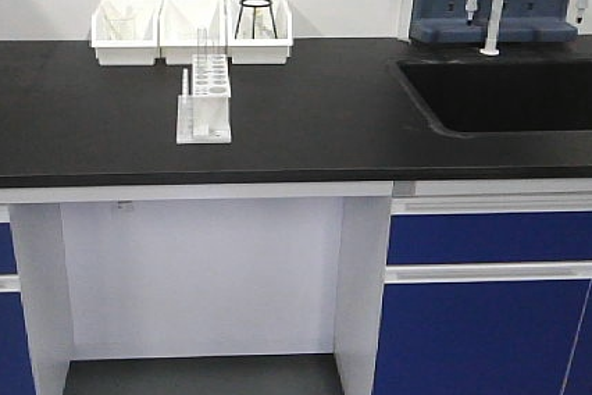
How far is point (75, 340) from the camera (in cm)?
169.5
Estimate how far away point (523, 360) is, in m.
1.367
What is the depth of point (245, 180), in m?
1.161
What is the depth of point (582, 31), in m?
1.820
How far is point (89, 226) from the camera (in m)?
1.604
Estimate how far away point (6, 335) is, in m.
1.318
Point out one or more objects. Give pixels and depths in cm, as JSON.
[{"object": "clear glass test tube", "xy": [206, 34], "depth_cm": 178.4}, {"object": "glass flask under tripod", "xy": [264, 31], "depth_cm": 170.2}, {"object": "black metal tripod stand", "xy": [253, 3], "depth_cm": 174.4}, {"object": "white test tube rack", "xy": [204, 103], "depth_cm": 123.8}, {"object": "glass beaker with green stirrer", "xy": [114, 28], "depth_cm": 172.2}]
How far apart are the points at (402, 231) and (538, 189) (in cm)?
25.0
